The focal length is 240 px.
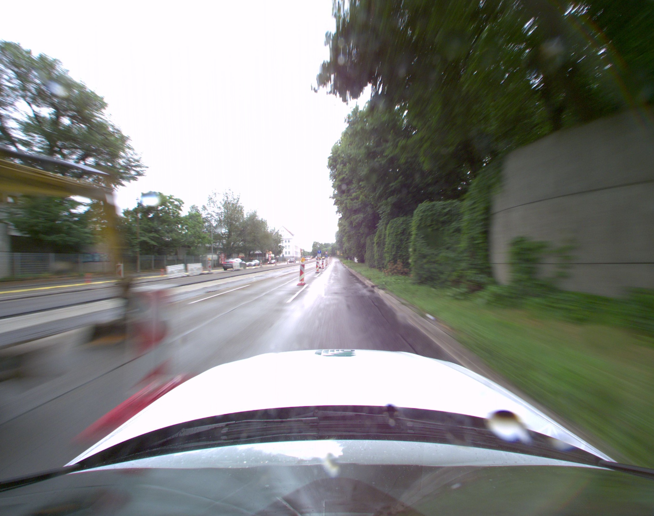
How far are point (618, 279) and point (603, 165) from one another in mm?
2296

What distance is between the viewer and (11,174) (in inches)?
110

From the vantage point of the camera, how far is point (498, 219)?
283 inches

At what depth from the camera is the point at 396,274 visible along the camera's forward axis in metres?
17.9

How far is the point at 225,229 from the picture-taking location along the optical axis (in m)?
58.2

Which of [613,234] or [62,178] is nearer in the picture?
[62,178]

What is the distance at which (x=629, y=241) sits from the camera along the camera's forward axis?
479 cm

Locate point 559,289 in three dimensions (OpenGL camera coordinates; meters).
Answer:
(5.17, -0.74, -5.54)

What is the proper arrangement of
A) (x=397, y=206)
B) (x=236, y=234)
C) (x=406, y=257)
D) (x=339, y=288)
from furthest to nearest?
1. (x=236, y=234)
2. (x=397, y=206)
3. (x=406, y=257)
4. (x=339, y=288)

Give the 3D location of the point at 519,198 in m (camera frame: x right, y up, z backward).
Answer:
(4.90, 1.50, -6.39)

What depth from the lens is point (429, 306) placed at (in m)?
6.03

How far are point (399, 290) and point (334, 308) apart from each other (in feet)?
11.4

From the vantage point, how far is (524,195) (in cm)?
625

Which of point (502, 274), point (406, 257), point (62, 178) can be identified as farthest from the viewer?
point (406, 257)

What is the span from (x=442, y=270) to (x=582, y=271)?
13.5ft

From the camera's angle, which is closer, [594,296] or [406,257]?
[594,296]

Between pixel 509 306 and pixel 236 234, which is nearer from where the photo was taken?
pixel 509 306

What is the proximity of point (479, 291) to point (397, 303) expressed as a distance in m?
2.21

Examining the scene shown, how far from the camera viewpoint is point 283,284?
14566 millimetres

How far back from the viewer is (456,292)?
25.7 feet

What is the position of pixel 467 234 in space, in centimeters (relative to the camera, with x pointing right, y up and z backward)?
(469, 74, -844)

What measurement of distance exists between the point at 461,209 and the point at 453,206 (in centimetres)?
452

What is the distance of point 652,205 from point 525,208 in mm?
1988
